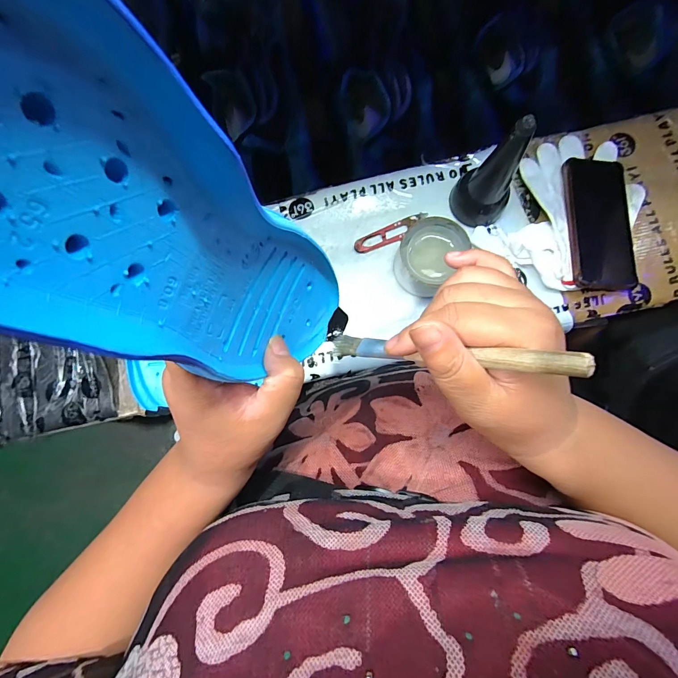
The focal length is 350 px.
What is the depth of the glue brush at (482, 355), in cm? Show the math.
Edge pixels: (332, 343), (595, 366)
True size across the view ≈ 15.2 cm
Apparent size = √((595 - 332)² + (366 - 343)²) = 264 px
Depth = focal length · true size / apparent size = 350 · 15.2 / 264 = 20.2 cm
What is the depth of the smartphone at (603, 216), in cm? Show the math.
Edge pixels: (591, 158), (606, 291)
True size across the view ≈ 16.7 cm
Apparent size = √((606 - 591)² + (291 - 158)²) = 134 px
Depth = focal length · true size / apparent size = 350 · 16.7 / 134 = 43.6 cm
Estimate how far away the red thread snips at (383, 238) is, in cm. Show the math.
Edge pixels: (353, 249), (426, 215)
True size across the view ≈ 10.5 cm
Apparent size = √((426 - 353)² + (249 - 215)²) = 81 px
Depth = focal length · true size / apparent size = 350 · 10.5 / 81 = 45.4 cm
